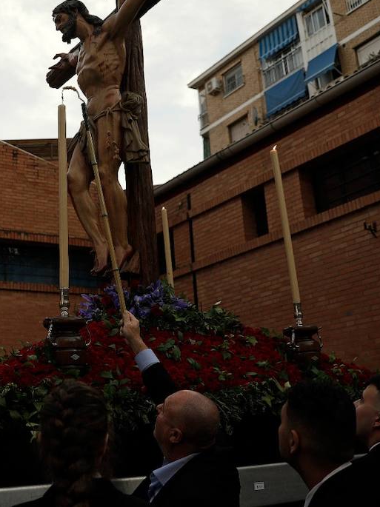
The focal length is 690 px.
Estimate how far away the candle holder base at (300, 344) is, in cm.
437.1
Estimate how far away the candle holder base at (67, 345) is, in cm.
359.6
